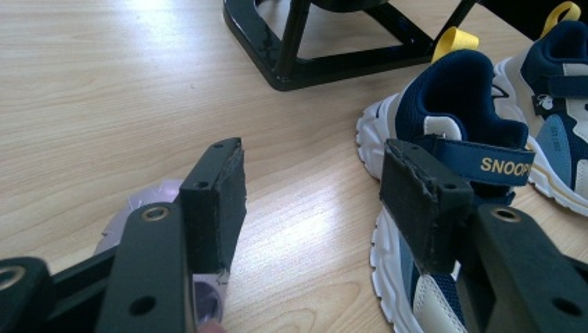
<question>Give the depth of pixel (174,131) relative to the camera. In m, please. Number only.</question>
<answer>0.237</answer>
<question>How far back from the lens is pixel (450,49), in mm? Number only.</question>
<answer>216</answer>
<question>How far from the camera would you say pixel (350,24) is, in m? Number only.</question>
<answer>0.411</answer>
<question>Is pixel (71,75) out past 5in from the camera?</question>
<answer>Yes</answer>
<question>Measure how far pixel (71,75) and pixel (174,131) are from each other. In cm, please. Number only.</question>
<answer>9.9</answer>
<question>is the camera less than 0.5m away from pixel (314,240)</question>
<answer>Yes</answer>
